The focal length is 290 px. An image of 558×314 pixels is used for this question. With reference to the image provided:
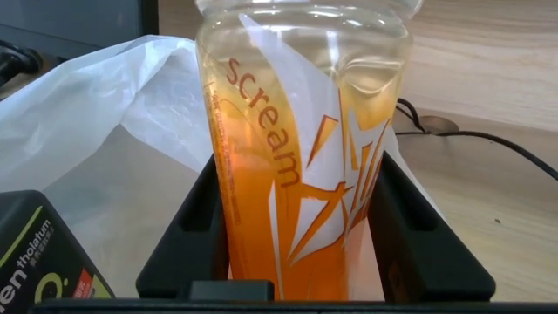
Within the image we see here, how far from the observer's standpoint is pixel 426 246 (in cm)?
7.5

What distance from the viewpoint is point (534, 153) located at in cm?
31.3

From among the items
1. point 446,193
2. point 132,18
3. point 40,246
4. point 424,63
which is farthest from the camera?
point 424,63

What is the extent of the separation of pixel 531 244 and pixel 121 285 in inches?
12.35

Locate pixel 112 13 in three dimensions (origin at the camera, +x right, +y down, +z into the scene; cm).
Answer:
(-12.0, -10.4, 20.3)

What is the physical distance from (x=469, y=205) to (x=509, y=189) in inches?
1.91

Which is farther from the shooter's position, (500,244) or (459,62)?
(459,62)

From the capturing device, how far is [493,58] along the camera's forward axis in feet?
1.102

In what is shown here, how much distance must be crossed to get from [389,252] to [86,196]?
24.2 centimetres

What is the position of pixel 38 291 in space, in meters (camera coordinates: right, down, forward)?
(-0.097, 0.054, 0.114)

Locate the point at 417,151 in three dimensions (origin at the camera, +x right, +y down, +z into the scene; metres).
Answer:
(0.159, -0.008, 0.325)

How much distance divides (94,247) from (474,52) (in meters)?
0.441

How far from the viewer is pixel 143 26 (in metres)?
0.200

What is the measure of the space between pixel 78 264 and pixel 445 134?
36.9 cm

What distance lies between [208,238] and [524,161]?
1.175 ft

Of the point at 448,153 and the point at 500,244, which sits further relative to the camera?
the point at 448,153

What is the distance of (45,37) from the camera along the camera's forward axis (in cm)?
24.6

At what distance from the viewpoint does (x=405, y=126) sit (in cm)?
37.3

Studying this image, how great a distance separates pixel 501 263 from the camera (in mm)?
220

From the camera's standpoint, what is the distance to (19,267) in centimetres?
10.7

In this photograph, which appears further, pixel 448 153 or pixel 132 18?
pixel 448 153

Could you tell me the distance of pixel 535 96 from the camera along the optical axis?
13.25 inches

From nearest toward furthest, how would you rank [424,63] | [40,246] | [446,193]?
[40,246]
[446,193]
[424,63]
